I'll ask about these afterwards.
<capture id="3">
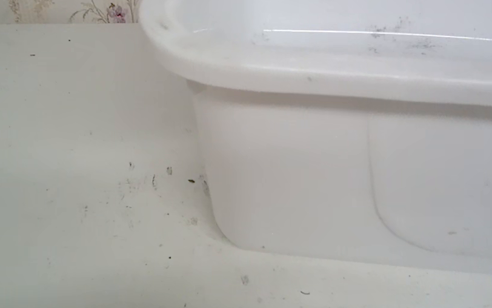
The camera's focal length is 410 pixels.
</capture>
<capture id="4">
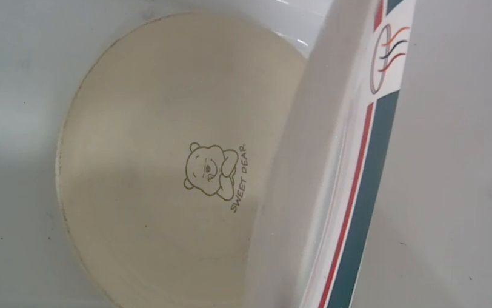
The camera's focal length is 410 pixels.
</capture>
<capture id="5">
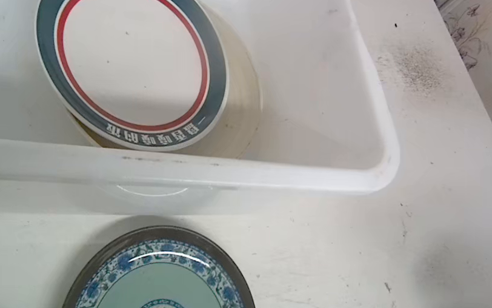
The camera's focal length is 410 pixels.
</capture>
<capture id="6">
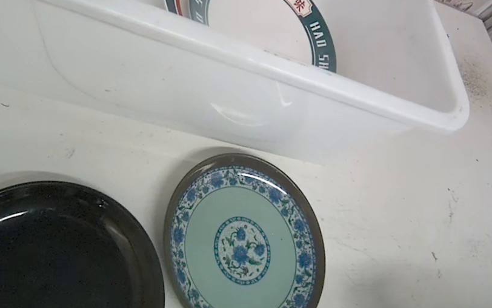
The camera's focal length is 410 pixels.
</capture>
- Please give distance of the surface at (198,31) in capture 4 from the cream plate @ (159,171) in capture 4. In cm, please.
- About 8.8cm.
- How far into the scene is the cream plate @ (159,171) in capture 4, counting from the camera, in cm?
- About 25.5cm.
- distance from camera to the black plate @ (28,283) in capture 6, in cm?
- About 26.0cm.
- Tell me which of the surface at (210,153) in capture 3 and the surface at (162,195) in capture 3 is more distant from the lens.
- The surface at (162,195) in capture 3.
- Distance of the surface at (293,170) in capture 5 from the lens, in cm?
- About 24.7cm.
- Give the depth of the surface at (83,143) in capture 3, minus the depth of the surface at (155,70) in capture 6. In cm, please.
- 5.0cm.
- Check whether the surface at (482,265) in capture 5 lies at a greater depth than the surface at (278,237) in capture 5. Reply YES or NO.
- YES.
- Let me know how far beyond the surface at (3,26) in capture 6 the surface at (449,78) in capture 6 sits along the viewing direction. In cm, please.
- About 11.0cm.
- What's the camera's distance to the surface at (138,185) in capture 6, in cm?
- About 33.2cm.
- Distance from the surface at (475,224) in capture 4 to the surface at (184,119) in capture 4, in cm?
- About 18.3cm.
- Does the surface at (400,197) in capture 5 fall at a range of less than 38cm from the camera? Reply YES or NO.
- NO.
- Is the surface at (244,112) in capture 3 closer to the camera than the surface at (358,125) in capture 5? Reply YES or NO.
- YES.
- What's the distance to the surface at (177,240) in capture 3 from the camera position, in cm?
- About 26.0cm.
